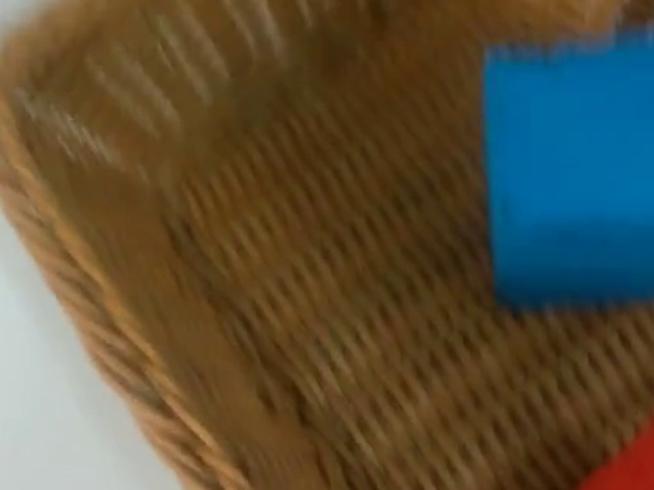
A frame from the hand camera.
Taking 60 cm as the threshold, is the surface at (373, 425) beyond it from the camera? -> No.
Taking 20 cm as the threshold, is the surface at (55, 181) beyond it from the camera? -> Yes.
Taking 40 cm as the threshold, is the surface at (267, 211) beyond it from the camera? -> No.
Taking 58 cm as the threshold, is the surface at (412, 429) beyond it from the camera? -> No.
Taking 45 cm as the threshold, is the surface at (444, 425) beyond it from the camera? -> No.
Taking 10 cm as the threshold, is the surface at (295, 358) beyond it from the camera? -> Yes.
